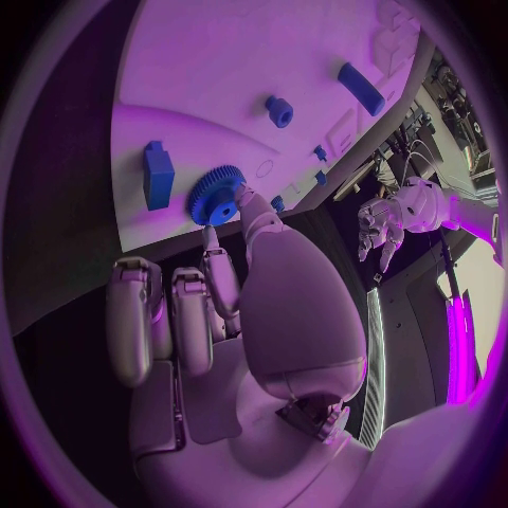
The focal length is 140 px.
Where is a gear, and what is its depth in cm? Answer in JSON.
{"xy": [216, 194], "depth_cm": 11.6}
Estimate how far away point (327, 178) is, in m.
0.348
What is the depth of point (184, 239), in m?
0.174
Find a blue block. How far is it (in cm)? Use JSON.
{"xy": [157, 175], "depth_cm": 5.2}
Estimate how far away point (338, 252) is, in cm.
180.3
